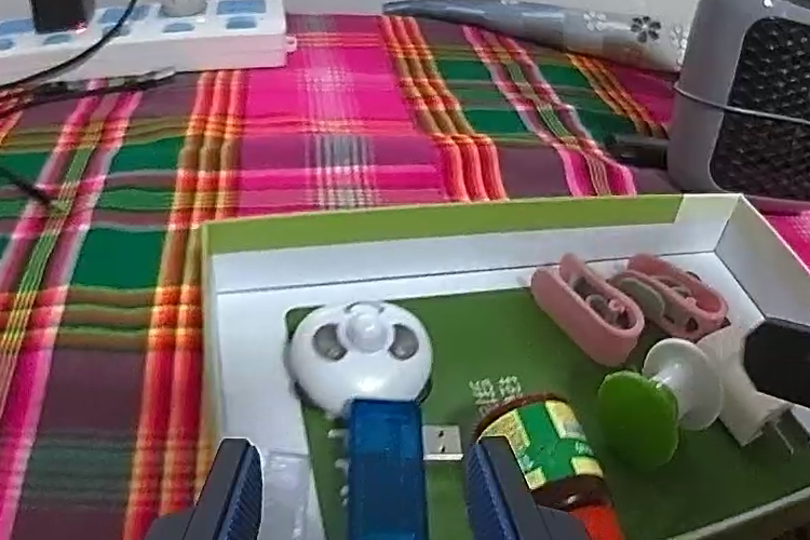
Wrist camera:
The physical length of the white round panda-faced gadget comes to roughly 4.6 cm.
The real width of the white round panda-faced gadget is roughly 3.1 cm.
From the camera's viewpoint, the farther of the white round panda-faced gadget and the power strip is the power strip.
The segment joining the power strip at (238, 30) and the white round panda-faced gadget at (363, 348) has a length of 27.1 cm.
